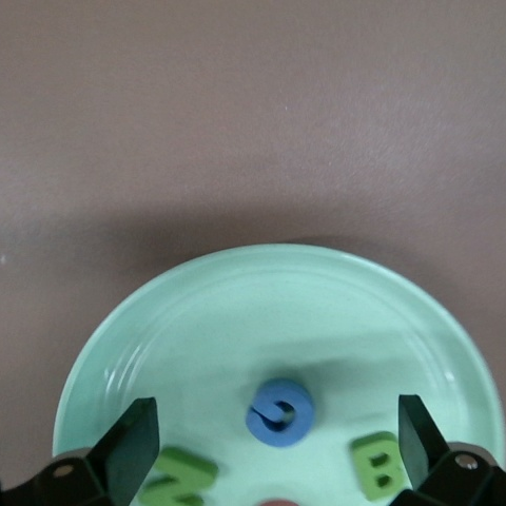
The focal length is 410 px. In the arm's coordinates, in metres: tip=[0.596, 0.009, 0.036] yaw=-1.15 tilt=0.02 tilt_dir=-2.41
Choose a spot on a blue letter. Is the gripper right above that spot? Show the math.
Blue letter: at (279, 411)
Spot straight below the gripper: (281, 369)
Error right in the picture ≈ -0.001 m
Error up in the picture ≈ -0.017 m
Picture right, in the arm's axes = (cos(yaw), sin(yaw)) = (cos(-1.15), sin(-1.15)) = (0.408, -0.913)
Picture up, in the arm's axes = (-sin(yaw), cos(yaw)) = (0.913, 0.408)
Move = error right × picture right + error up × picture up = -0.001 × (0.408, -0.913) + (-0.017) × (0.913, 0.408) = (-0.016, -0.006) m
Goal = tip + move = (0.596, 0.009) + (-0.016, -0.006) = (0.580, 0.003) m
Length of the move = √((-0.016)² + (-0.006)²) = 0.017 m
Lined up (within 0.02 m)? 0.017 < 0.02, so yes
